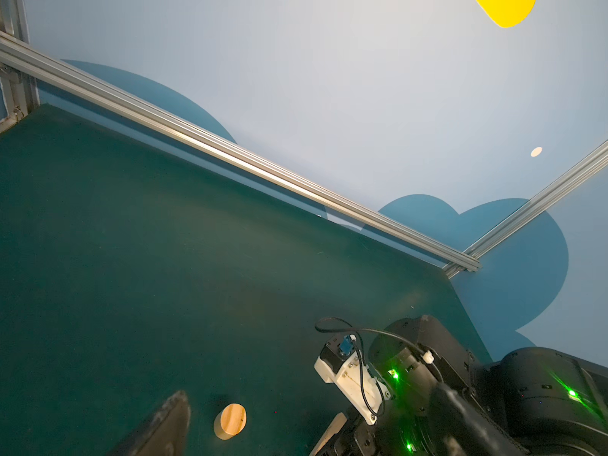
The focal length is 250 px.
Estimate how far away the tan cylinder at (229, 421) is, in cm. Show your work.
Actual size ≈ 2.9 cm
Opposite edges: (220, 412), (239, 431)
Size in pixels = sqrt((239 - 220)^2 + (431 - 412)^2) = 27 px
Distance from the camera = focal length * actual size / size in pixels = 250 * 2.9 / 27 = 26.9 cm
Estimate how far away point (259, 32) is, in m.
0.425
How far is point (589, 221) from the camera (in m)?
0.662
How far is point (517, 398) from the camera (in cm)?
18.8
